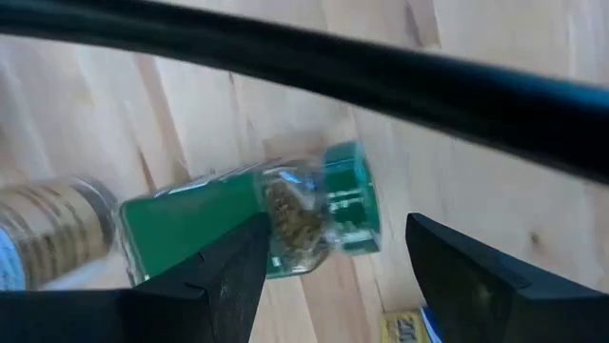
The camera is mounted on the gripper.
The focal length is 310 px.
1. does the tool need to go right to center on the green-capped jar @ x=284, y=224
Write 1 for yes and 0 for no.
0
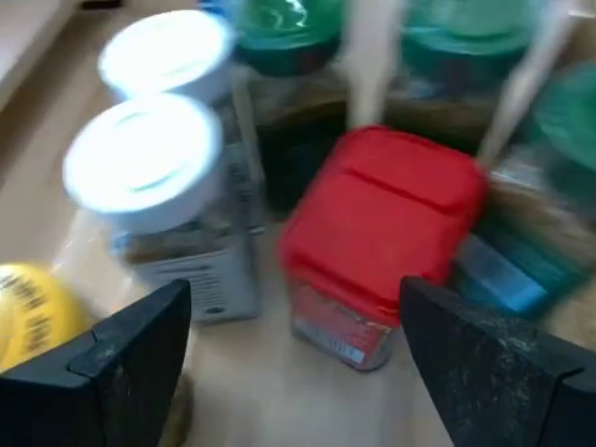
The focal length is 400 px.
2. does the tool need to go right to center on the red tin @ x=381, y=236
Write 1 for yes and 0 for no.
1
